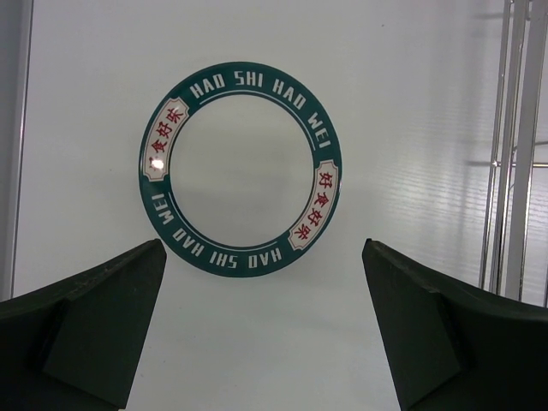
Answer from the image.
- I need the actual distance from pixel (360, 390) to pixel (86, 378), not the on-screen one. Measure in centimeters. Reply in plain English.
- A straight line from pixel (360, 390) to pixel (86, 378) would be 25.9 centimetres long.
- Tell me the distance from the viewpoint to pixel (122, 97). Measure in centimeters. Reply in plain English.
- From where the picture was taken, pixel (122, 97) is about 32.2 centimetres away.
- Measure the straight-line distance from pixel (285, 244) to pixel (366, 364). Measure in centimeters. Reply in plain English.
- A string stretched from pixel (285, 244) to pixel (366, 364) would measure 12.3 centimetres.
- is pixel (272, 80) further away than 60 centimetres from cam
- No
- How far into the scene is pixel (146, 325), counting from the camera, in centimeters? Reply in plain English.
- The z-distance from the camera to pixel (146, 325) is 12.9 centimetres.
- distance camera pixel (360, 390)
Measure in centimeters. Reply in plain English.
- Seen from the camera, pixel (360, 390) lies at a depth of 28.6 centimetres.
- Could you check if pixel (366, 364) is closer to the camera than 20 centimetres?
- No
